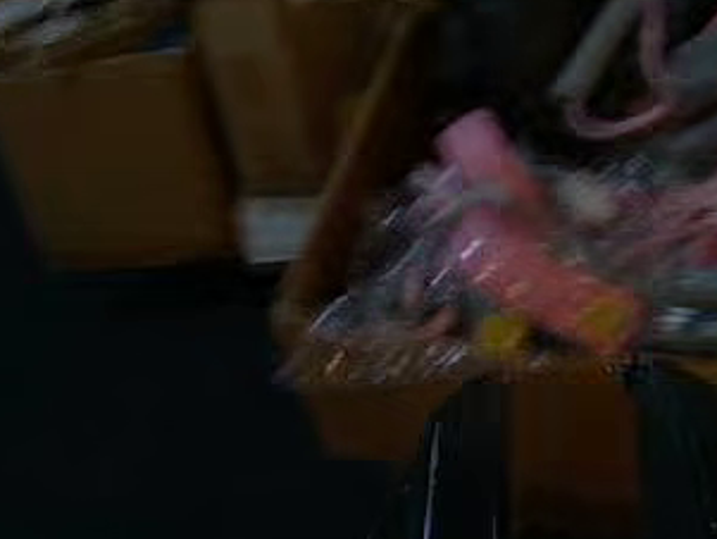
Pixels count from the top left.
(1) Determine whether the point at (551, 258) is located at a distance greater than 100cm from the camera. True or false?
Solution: false
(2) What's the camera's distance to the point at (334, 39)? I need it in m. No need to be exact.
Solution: Seen from the camera, the point at (334, 39) lies at a depth of 1.00m.
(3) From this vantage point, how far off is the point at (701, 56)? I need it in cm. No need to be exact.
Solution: Along the camera's viewing axis, the point at (701, 56) is 65cm out.
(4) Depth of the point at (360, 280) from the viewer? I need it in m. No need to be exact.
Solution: From the lens, the point at (360, 280) is about 0.72m away.
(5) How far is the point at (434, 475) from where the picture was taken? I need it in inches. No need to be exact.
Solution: The camera is separated from the point at (434, 475) by 3in.
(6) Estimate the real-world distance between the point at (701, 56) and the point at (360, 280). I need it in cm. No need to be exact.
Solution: Measured point to point, the point at (701, 56) and the point at (360, 280) are 29cm apart.
